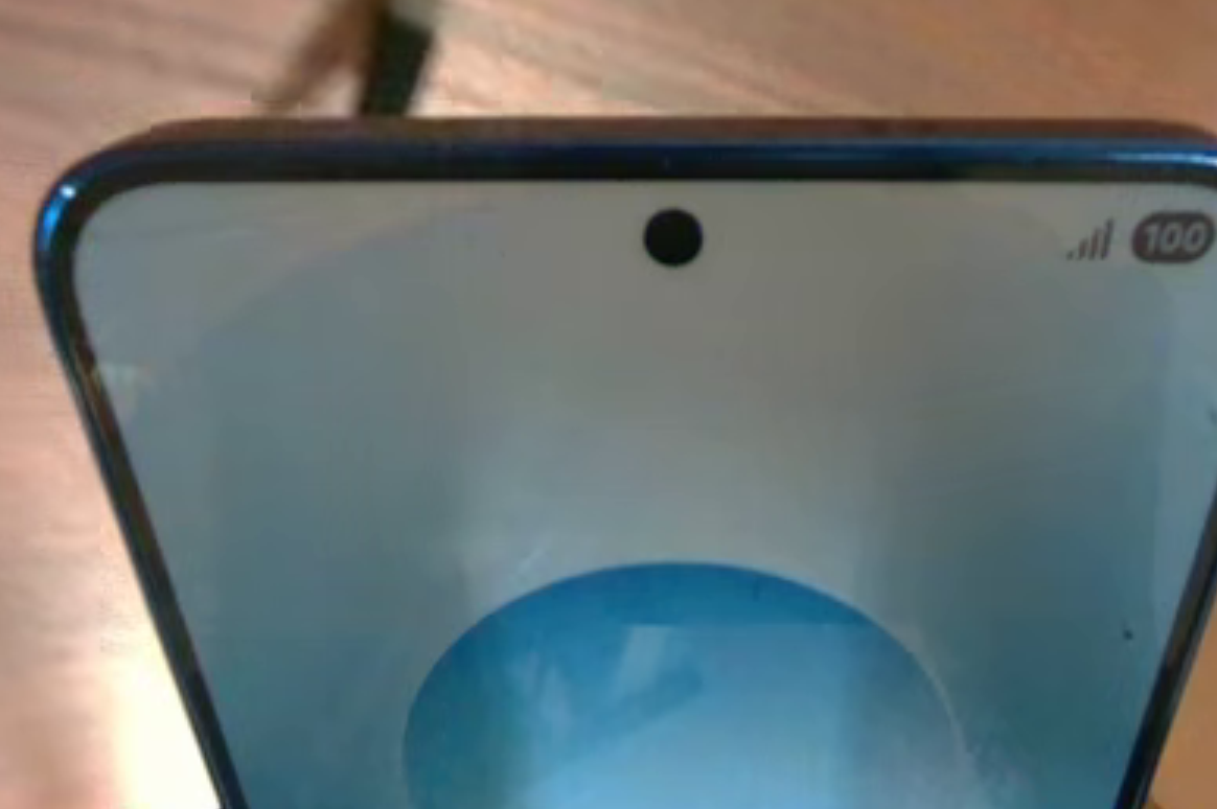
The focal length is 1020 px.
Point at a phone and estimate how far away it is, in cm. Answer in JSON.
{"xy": [679, 449], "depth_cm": 6.5}
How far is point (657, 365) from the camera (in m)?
0.06
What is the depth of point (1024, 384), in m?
0.06
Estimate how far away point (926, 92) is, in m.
0.27
